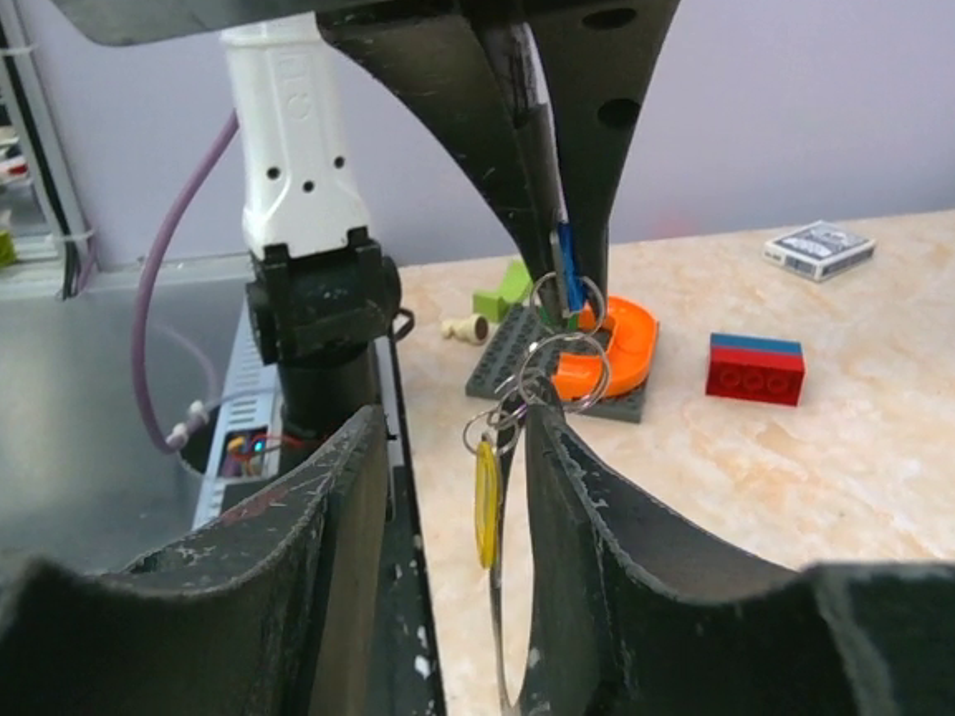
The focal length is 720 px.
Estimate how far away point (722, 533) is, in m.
0.409
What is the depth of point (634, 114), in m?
0.131
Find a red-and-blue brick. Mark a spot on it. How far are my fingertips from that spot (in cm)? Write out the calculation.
Where the fingertips would meet: pixel (457, 423), depth: about 14.9 cm
Red-and-blue brick: pixel (757, 364), depth: about 49.8 cm
Ahead = object depth - fingertip depth = 49.8 - 14.9 = 34.9 cm
Right of the fingertips: about 19.9 cm
Down from the fingertips: about 0.8 cm
Distance = sqrt(ahead^2 + right^2 + down^2) = sqrt(34.9^2 + 19.9^2 + 0.8^2) = 40.2 cm
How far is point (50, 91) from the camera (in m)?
0.641
